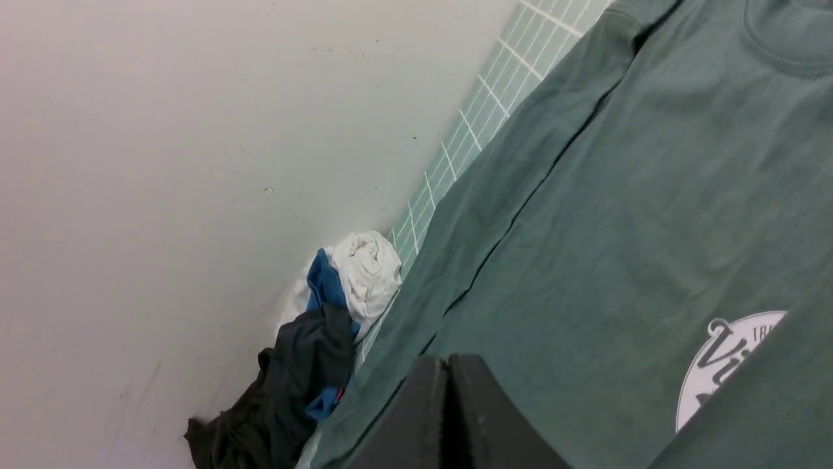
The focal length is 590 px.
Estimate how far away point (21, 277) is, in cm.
76.9
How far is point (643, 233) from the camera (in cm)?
33.8
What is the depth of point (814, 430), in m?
0.209
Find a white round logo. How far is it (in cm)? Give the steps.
Pixel: (738, 336)
Opposite edges: (703, 345), (732, 372)
Span in the image = sqrt((732 - 703)**2 + (372 - 345)**2) = 40 px
Actual span ~ 1.8 cm
Depth = focal length * actual span / span in the image = 590 * 1.8 / 40 = 26.6 cm
